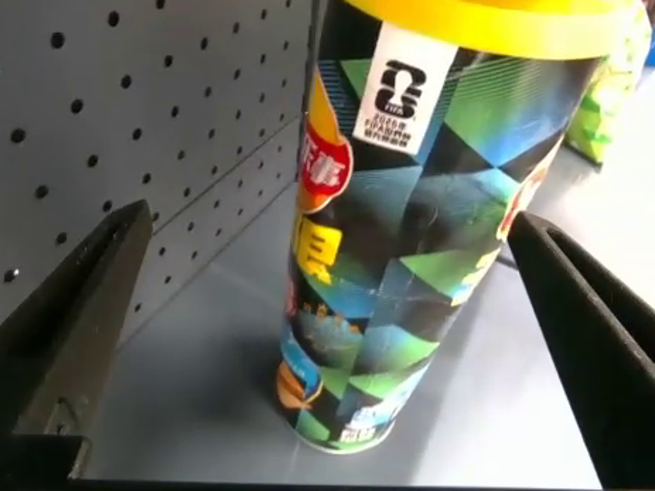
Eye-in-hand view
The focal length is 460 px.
(1) Which of the spot at pixel x=453, y=275 and the spot at pixel x=379, y=156 is at the front, depth-wise? Use a full sentence.
Solution: When the spot at pixel x=453, y=275 and the spot at pixel x=379, y=156 are compared by distance to the camera, the closer is the spot at pixel x=379, y=156.
(2) What's the z-distance of the spot at pixel x=248, y=401 from the camera? Use a full sentence.
Solution: Seen from the camera, the spot at pixel x=248, y=401 lies at a depth of 22.5 cm.
(3) Say whether the spot at pixel x=508, y=225 is located less than 6.8 cm from the camera that shot this. Write 1 for yes and 0 for no.
Solution: 0
(4) Would you say the spot at pixel x=341, y=208 lies more than 18 cm from where the camera is? Write 1 for yes and 0 for no.
Solution: 0
(5) From this vantage point, how far off is the spot at pixel x=410, y=244? Use a full sentence.
Solution: In this image, the depth of the spot at pixel x=410, y=244 is roughly 13.0 cm.
(6) How far into the scene is the spot at pixel x=307, y=163, counting from the camera? Use a full sentence.
Solution: The spot at pixel x=307, y=163 is at a depth of 13.1 cm.
